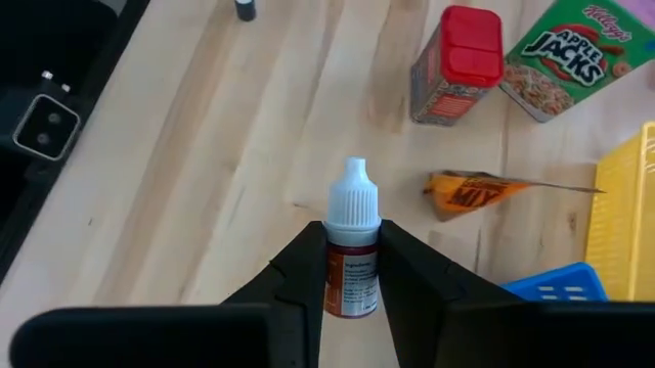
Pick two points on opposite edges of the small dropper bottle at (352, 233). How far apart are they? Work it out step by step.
Real size ≈ 4.8 cm
Opposite edges: (352, 157), (352, 317)
Size in the image = 317 - 157 = 160 px
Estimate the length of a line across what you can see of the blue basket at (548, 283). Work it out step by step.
Real size ≈ 6.3 cm
Opposite edges: (511, 282), (600, 282)
Size in the image = 600 - 511 = 89 px
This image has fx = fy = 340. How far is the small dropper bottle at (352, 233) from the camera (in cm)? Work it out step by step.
Depth = focal length × real size / size in the image = 340 × 4.8 / 160 = 10.2 cm
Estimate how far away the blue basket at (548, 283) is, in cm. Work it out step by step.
Depth = focal length × real size / size in the image = 340 × 6.3 / 89 = 24.1 cm
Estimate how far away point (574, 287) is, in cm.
23.9
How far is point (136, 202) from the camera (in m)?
0.279
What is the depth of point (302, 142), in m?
0.302
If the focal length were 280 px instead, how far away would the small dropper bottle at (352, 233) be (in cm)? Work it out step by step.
Depth = focal length × real size / size in the image = 280 × 4.8 / 160 = 8.4 cm
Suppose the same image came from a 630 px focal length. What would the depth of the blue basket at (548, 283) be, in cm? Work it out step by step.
Depth = focal length × real size / size in the image = 630 × 6.3 / 89 = 44.6 cm
